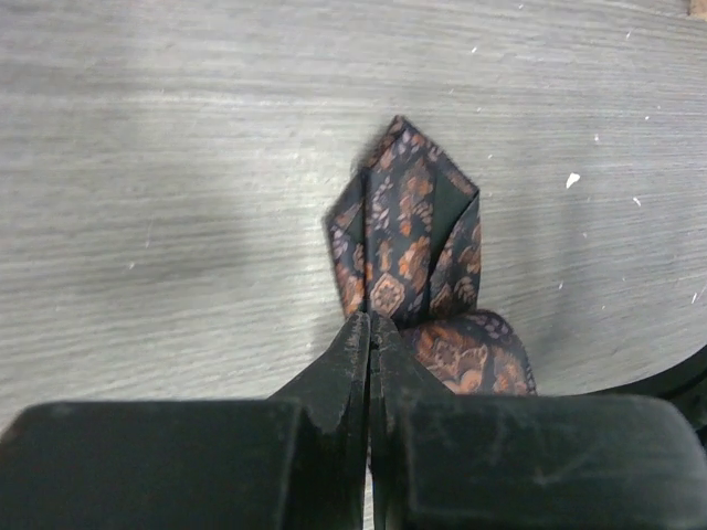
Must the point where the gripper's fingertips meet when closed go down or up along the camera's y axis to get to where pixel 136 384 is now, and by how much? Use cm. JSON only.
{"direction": "down", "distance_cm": 2.7}

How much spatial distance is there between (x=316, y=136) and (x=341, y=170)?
1.8 centimetres

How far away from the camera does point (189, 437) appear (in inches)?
1.30

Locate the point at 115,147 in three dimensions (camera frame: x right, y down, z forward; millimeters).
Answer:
(-78, -39, 161)

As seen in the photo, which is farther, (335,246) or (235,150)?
(335,246)

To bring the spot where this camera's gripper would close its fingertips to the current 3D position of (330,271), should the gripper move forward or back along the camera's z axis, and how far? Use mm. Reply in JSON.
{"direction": "forward", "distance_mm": 59}

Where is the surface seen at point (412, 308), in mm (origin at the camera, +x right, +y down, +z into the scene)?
(28, 20, 221)

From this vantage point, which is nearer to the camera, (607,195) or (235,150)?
(235,150)

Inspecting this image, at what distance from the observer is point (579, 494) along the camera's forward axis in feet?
0.096

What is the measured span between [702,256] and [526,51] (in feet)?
0.774

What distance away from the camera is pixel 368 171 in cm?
19.7

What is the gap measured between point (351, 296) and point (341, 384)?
0.409 ft

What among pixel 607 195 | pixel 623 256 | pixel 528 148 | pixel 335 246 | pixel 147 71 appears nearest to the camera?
pixel 147 71

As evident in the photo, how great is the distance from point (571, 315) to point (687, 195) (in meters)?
0.123

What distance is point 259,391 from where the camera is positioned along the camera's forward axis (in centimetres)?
20.9

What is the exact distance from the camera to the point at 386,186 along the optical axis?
0.658 ft

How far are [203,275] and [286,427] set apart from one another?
159 mm

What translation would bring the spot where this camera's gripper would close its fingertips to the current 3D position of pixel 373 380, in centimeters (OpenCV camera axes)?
(0.0, 0.3, -5.8)

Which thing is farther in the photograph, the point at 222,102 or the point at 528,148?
the point at 528,148

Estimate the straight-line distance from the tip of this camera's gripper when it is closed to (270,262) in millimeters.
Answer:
63

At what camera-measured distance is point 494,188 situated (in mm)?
236

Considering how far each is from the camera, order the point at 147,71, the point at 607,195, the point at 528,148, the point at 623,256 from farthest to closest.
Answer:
the point at 623,256, the point at 607,195, the point at 528,148, the point at 147,71

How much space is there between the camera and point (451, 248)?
8.84 inches

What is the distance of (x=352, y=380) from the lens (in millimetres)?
91

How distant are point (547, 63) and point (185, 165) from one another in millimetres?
178

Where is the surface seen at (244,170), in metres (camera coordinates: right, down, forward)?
(-0.041, -0.035, 0.181)

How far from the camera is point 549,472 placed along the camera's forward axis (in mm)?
30
